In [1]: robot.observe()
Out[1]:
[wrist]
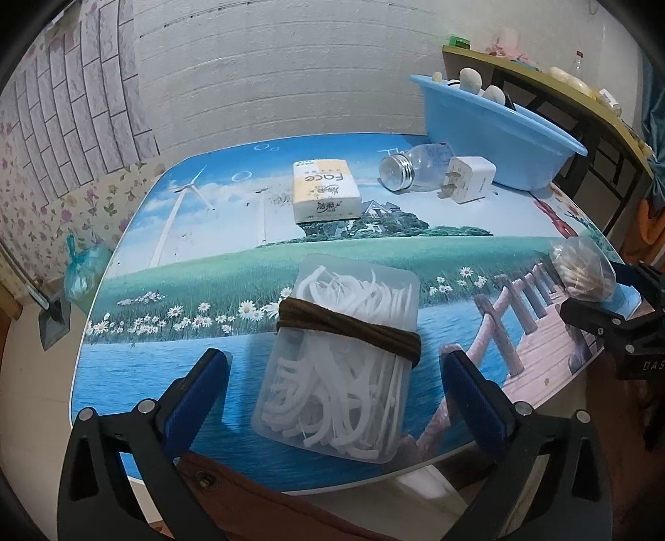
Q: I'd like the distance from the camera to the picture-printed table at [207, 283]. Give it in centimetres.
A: The picture-printed table at [207, 283] appears at a camera distance of 14.4 centimetres.
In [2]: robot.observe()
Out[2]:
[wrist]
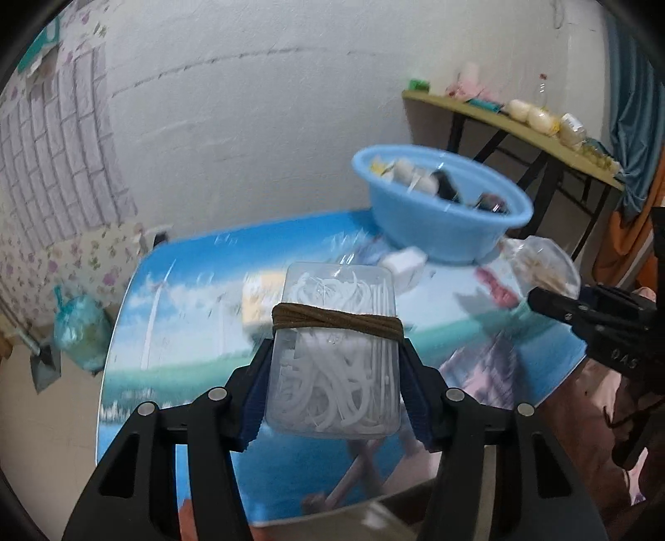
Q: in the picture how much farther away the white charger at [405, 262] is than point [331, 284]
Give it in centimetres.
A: Taking point [331, 284] as the reference, the white charger at [405, 262] is farther away by 12.4 centimetres.
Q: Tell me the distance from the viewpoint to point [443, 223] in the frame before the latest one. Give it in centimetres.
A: The camera is separated from point [443, 223] in the frame before the latest one by 18.3 centimetres.
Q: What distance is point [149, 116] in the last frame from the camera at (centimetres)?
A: Measured from the camera, point [149, 116] in the last frame is 44.6 centimetres away.
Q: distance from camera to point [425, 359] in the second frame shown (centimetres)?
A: In camera coordinates, point [425, 359] in the second frame shown has a depth of 20.5 centimetres.
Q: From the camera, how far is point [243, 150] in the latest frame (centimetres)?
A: The distance from the camera to point [243, 150] in the latest frame is 63.4 centimetres.
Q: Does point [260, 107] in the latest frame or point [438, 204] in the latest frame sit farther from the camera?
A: Depth comparison of point [260, 107] in the latest frame and point [438, 204] in the latest frame: the farther is point [260, 107] in the latest frame.
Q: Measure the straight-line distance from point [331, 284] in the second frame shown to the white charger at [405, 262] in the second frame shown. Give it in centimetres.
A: Point [331, 284] in the second frame shown and the white charger at [405, 262] in the second frame shown are 14.4 centimetres apart.
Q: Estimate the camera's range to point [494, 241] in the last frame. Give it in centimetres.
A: From the look of it, point [494, 241] in the last frame is 27.2 centimetres from the camera.
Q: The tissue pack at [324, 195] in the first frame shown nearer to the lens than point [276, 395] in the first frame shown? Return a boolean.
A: false
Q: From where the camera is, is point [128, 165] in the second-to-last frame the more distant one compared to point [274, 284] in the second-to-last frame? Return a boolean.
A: true
